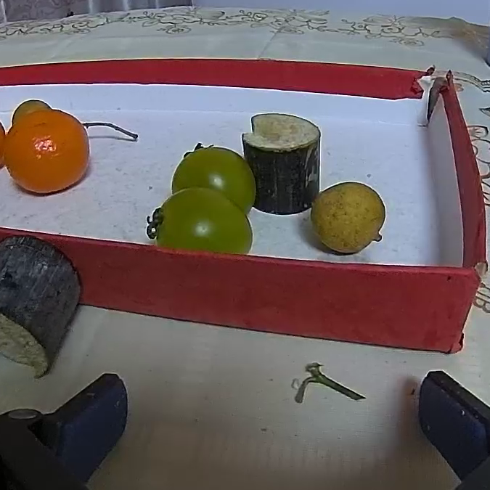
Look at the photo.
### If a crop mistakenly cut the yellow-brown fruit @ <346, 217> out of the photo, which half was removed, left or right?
right

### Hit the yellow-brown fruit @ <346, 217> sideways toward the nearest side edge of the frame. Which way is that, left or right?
right

